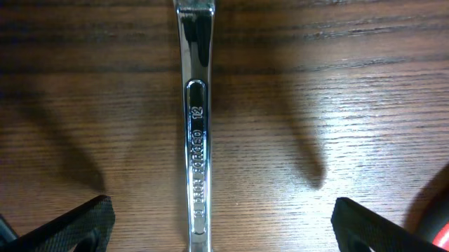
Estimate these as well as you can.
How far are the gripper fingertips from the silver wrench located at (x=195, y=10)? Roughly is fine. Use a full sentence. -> The straight-line distance between the gripper tips and the silver wrench located at (x=195, y=10) is 7 centimetres.
